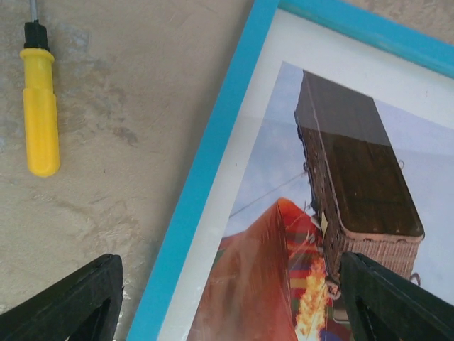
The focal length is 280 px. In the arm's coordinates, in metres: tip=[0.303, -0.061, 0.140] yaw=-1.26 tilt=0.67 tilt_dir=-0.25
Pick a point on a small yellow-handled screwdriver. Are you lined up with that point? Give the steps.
Small yellow-handled screwdriver: pixel (39, 106)
Going straight down, the gripper lands at: (170, 234)
Error right in the picture ~ -0.086 m
Error up in the picture ~ 0.084 m
Picture right, in the arm's axes = (cos(yaw), sin(yaw)) = (cos(-1.26), sin(-1.26)) = (0.306, -0.952)
Picture up, in the arm's axes = (-sin(yaw), cos(yaw)) = (0.952, 0.306)
Move = error right * picture right + error up * picture up = -0.086 * (0.306, -0.952) + 0.084 * (0.952, 0.306) = (0.054, 0.108) m
New position = tip + move = (0.303, -0.061) + (0.054, 0.108) = (0.357, 0.047) m
Distance to move = sqrt(0.054**2 + 0.108**2) = 0.121 m
Lined up (within 0.02 m)? 0.121 >= 0.02, so no
